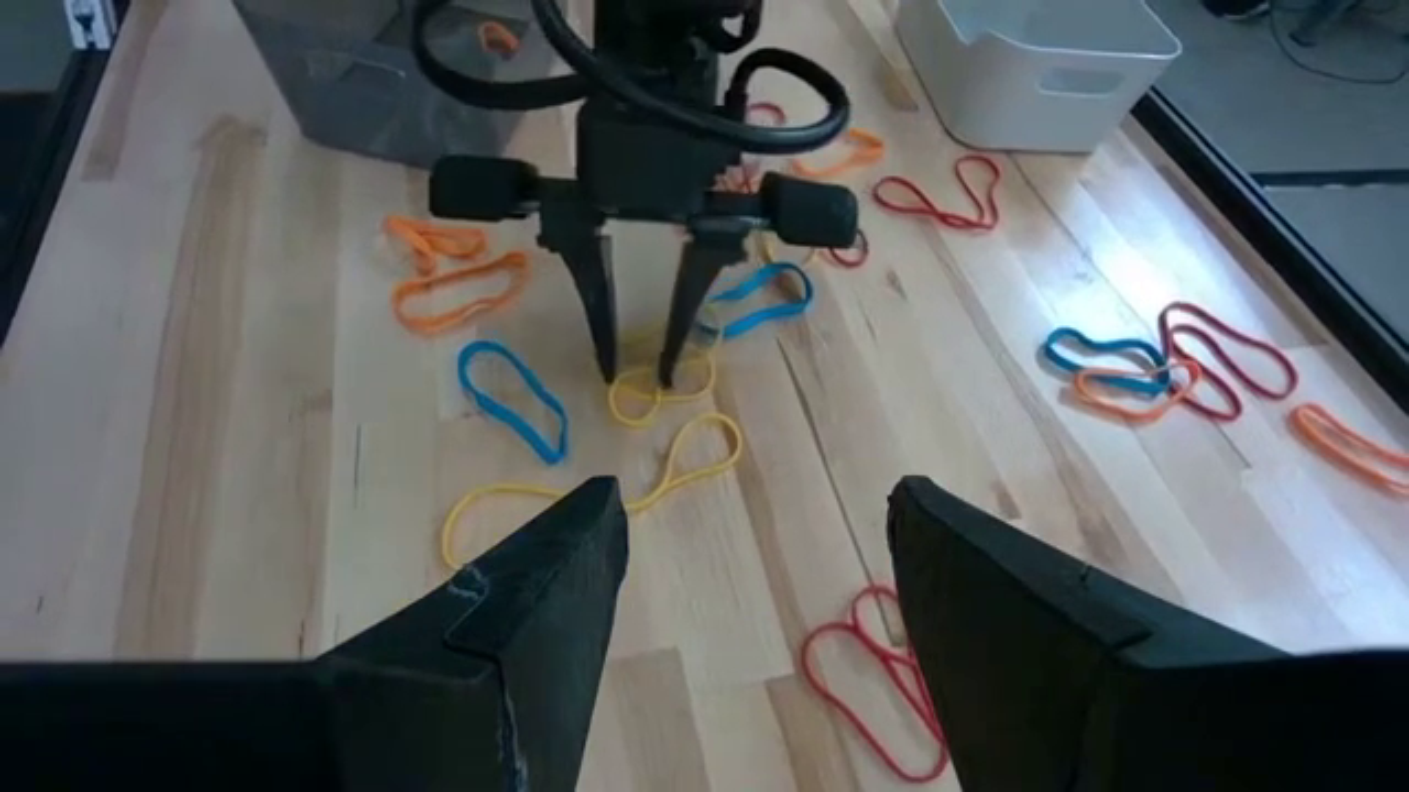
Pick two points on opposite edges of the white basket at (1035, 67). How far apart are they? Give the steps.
Physical size ≈ 15.7 cm
Edge pixels: (919, 75), (1156, 75)
Size in pixels = 1156 − 919 = 237 px
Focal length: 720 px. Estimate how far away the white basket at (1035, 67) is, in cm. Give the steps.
Distance from the camera = focal length × physical size / size in pixels = 720 × 15.7 / 237 = 47.7 cm
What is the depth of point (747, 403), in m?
0.36
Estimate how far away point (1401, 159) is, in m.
2.26
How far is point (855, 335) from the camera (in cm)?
39.4
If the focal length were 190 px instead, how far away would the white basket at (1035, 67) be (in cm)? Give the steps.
Distance from the camera = focal length × physical size / size in pixels = 190 × 15.7 / 237 = 12.6 cm
